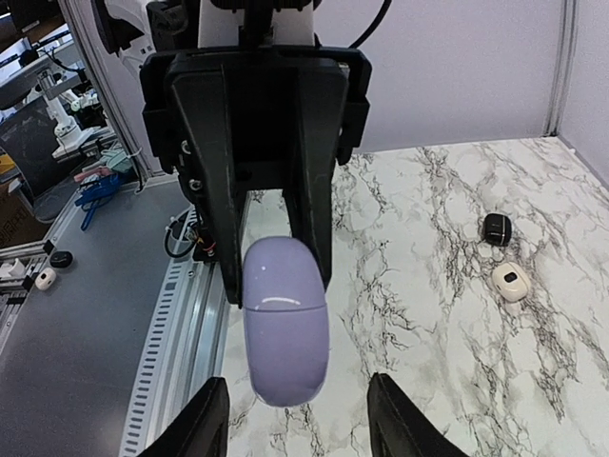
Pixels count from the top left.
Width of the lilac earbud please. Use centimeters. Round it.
2 cm
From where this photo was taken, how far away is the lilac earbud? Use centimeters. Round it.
7 cm
